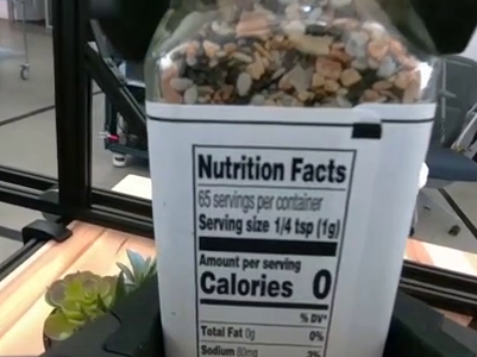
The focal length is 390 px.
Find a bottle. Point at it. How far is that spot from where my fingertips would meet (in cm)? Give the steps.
Where the fingertips would meet: pixel (265, 281), depth: about 10.9 cm
Bottle: pixel (290, 81), depth: about 5.6 cm
Forward = object depth - fingertip depth = 5.6 - 10.9 = -5.3 cm
Right of the fingertips: about -0.1 cm
Down from the fingertips: about -3.8 cm
Total distance = sqrt(forward^2 + right^2 + down^2) = sqrt((-5.3)^2 + (-0.1)^2 + (-3.8)^2) = 6.5 cm
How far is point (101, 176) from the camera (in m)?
2.340
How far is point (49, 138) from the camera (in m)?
2.711
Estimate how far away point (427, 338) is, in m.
0.066
